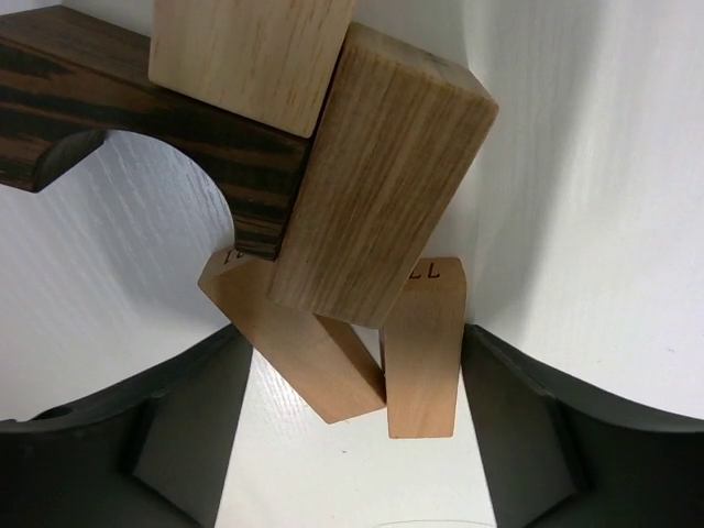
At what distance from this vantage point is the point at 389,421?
0.155m

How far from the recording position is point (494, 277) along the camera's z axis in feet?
0.437

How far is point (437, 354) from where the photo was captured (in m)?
0.134

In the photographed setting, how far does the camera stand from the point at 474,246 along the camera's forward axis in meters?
0.126

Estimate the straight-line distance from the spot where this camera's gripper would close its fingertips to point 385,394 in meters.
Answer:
0.025

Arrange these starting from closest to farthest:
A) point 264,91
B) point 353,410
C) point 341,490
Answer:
1. point 264,91
2. point 353,410
3. point 341,490

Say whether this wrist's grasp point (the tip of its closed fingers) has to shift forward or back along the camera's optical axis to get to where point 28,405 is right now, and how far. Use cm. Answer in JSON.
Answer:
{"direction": "forward", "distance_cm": 2.6}

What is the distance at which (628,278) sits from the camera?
133 mm

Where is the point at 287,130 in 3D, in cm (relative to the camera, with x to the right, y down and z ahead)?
(-1.3, -2.5, 7.8)

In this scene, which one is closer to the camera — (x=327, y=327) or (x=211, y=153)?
(x=211, y=153)

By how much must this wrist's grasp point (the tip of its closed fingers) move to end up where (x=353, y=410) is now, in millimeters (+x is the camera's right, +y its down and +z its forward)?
(1, 28, 3)

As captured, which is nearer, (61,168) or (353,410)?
(61,168)

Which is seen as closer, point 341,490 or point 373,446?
point 373,446

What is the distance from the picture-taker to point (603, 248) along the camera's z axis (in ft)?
0.414

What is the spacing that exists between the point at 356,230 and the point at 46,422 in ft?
0.202

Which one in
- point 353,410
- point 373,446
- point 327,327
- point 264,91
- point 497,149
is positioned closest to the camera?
point 264,91

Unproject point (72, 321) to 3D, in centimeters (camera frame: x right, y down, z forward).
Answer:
(-9.8, 1.8, 14.6)

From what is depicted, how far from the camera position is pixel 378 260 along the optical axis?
95 mm

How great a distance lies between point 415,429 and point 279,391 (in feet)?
0.176

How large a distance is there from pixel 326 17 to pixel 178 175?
6.6 cm

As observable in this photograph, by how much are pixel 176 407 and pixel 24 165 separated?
0.182 feet

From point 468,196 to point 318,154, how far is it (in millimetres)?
51

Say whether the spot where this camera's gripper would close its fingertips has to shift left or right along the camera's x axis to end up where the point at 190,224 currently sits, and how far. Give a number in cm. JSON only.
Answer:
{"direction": "left", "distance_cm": 4.5}

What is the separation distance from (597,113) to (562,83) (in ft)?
0.041

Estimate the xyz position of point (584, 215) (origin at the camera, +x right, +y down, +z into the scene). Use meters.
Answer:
(0.062, -0.015, 0.120)

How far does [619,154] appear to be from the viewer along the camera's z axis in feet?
0.358

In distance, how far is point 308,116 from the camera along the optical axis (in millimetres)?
76
